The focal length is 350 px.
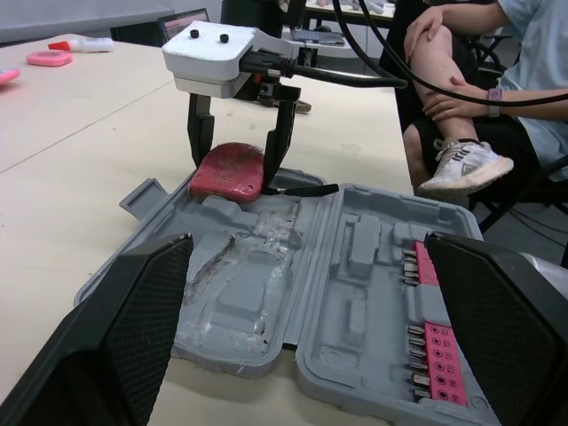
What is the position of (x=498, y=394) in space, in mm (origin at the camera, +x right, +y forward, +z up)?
(44, 69, -37)

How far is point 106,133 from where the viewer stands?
41.1 centimetres

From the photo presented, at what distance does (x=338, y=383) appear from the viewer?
16.7cm

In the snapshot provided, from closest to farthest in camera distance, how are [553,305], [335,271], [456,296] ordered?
[553,305], [456,296], [335,271]

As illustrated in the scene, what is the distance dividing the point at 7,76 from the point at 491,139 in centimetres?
100.4

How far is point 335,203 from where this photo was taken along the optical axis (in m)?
0.29

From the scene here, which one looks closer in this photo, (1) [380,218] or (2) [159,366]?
(2) [159,366]

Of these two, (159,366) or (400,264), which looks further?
(400,264)

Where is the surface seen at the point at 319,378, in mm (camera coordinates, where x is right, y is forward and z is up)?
(17, 168, -81)

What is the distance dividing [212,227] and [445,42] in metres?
0.91

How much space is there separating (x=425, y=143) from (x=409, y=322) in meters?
0.78

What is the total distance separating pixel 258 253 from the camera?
0.25 m

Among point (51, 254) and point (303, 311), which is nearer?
point (303, 311)

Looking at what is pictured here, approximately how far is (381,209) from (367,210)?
0.47 inches

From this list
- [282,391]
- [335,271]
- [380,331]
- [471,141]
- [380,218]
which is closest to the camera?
[282,391]

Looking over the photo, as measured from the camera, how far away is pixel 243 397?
6.97 inches

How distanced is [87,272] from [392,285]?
21.0 centimetres

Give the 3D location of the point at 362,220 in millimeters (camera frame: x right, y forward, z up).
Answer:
(64, 282, -5)

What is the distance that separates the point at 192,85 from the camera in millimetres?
210

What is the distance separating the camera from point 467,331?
8.0cm

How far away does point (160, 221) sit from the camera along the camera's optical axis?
0.856 feet

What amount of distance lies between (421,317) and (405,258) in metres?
0.06

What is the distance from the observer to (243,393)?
178 millimetres
